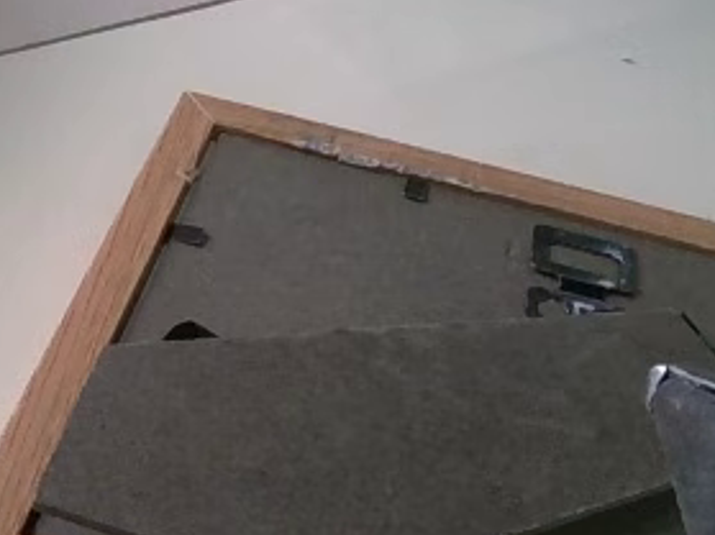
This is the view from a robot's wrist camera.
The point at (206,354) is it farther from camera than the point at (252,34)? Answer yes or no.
no
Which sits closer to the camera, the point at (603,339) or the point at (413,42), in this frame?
the point at (603,339)
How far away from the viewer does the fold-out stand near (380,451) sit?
14.0 centimeters
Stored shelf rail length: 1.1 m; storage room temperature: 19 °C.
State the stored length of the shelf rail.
1.1 m
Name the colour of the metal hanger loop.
The metal hanger loop is black.
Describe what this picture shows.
The back of a wood-edged frame lies on a pale surface, with a grey backing board, small dark tabs, a metal hanger loop and a large grey flap across it.
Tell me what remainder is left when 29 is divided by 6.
The remainder is 5.
